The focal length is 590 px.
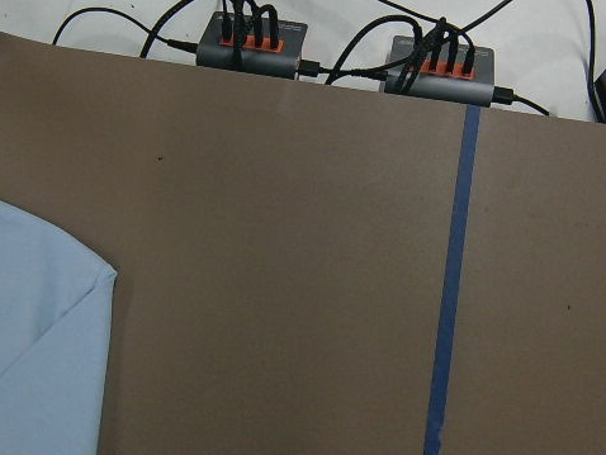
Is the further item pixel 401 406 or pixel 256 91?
pixel 256 91

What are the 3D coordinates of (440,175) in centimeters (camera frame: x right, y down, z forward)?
(9.7, -3.7, 41.2)

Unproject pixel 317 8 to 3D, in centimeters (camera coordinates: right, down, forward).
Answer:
(1.5, -21.9, 57.8)

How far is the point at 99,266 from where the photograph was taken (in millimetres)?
398

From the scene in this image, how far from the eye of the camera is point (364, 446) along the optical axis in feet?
1.19

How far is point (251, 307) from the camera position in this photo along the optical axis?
38.9cm

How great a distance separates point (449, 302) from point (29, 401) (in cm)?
27.6

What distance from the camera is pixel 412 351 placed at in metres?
0.38

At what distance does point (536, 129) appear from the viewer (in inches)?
16.51

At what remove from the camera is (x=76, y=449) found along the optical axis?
36.6 cm

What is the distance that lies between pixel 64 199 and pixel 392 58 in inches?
12.16

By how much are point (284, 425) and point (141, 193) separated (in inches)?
7.30

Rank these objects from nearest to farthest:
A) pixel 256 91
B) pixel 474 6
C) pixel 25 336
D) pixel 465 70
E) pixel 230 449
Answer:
1. pixel 230 449
2. pixel 25 336
3. pixel 256 91
4. pixel 465 70
5. pixel 474 6

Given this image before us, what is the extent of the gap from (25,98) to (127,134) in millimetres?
87

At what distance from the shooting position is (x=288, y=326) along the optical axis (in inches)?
15.16

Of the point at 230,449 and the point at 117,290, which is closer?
the point at 230,449

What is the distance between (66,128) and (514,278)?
0.34 m

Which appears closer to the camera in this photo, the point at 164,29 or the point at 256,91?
the point at 256,91

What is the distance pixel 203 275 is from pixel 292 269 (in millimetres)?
60

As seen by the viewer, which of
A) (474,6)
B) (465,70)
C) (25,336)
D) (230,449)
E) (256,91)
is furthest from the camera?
(474,6)

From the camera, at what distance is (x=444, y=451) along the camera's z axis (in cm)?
36.0

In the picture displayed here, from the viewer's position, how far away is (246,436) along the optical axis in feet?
1.20

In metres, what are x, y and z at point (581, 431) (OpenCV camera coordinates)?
(0.168, 0.123, 0.361)
